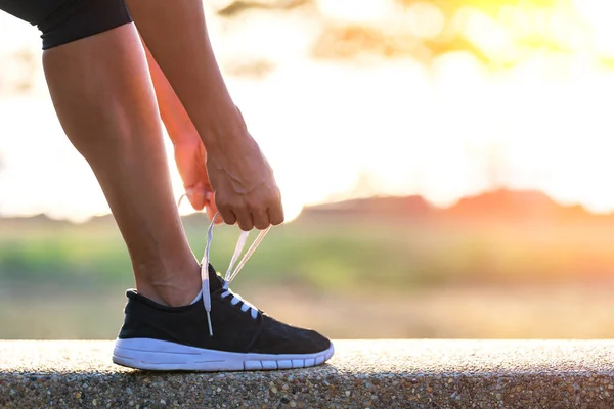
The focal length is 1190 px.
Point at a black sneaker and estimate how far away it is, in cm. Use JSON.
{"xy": [219, 349], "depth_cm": 152.2}
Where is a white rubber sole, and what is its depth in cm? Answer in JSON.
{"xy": [205, 357], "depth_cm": 151.1}
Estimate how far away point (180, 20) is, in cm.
132.9
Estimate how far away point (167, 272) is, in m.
1.50
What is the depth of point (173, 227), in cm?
148.6
